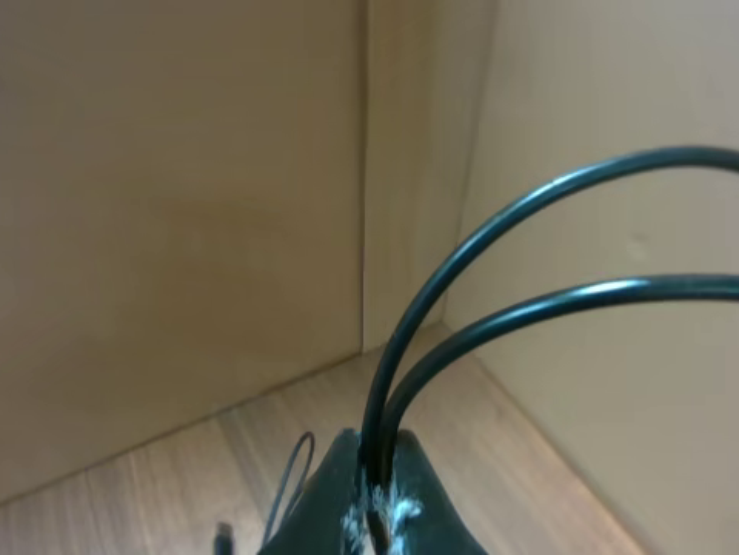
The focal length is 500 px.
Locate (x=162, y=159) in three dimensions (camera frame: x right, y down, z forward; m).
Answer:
(-0.140, -0.080, 0.340)

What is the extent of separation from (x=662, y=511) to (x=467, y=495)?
6.30 inches

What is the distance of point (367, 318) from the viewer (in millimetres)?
543

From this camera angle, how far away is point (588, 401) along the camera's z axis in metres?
0.42

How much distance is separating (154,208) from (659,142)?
13.29 inches

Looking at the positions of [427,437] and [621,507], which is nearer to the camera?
[621,507]

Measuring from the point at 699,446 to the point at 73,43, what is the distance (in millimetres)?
470

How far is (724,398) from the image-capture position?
0.31 m

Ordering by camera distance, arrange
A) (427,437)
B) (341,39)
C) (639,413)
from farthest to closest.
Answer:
(427,437)
(639,413)
(341,39)

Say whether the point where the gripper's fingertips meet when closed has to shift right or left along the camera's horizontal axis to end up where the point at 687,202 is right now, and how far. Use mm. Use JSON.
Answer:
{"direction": "right", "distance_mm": 192}

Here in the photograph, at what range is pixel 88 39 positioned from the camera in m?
0.28

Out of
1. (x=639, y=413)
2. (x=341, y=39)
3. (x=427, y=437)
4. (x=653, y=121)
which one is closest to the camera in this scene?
(x=653, y=121)

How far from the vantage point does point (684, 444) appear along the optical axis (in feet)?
1.15

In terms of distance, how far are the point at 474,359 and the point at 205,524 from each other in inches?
12.69

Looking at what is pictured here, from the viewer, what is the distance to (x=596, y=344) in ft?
1.29

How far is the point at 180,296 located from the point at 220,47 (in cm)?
19.6

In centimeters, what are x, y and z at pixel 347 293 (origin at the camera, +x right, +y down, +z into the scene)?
(-2.2, 1.6, 50.9)

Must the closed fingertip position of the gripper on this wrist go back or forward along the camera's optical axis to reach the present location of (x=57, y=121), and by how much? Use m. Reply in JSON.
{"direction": "forward", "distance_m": 0.201}

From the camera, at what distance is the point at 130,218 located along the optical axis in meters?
0.35

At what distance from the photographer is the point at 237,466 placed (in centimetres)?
48.0

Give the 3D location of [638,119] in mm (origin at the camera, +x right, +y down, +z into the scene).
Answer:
(169, -99, 309)

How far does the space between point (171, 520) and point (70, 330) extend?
193 mm

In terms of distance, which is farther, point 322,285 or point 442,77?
point 322,285

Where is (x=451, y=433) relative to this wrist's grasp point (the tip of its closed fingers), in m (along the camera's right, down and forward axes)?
(0.083, 0.125, 0.410)

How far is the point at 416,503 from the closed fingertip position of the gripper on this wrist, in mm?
31

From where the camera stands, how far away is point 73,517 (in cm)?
44.6

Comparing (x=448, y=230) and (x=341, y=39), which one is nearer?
(x=341, y=39)
